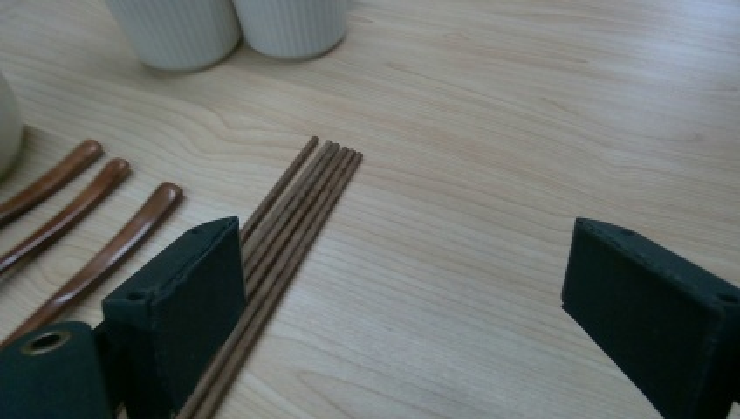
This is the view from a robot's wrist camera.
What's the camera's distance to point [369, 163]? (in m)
0.233 m
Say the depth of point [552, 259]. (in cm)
19.1 cm
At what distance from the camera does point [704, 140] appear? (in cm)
23.6 cm
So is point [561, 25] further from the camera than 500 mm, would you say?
nope
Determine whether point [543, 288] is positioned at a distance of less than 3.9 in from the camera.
nope
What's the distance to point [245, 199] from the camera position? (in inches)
8.6 in
